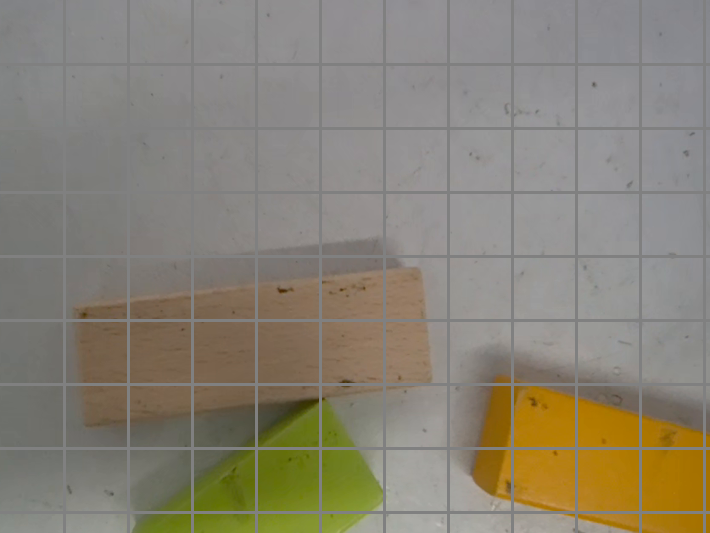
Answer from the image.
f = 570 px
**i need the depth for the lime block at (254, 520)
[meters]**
roughly 0.141 metres

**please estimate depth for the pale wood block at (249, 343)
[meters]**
roughly 0.142 metres

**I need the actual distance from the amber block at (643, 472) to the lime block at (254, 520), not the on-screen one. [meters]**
roughly 0.104 metres

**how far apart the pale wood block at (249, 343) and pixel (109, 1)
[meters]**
roughly 0.093 metres

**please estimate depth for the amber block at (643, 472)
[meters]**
roughly 0.165 metres

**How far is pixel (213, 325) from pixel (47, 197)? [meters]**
roughly 0.055 metres

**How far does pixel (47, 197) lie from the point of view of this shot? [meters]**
roughly 0.141 metres

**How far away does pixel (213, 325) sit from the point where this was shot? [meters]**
roughly 0.140 metres

